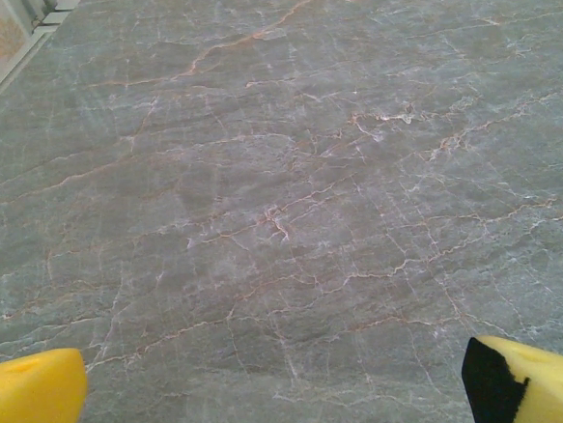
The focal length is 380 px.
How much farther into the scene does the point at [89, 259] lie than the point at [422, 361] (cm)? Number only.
3.8
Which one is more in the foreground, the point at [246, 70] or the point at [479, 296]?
point at [479, 296]
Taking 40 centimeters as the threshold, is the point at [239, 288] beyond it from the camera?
no
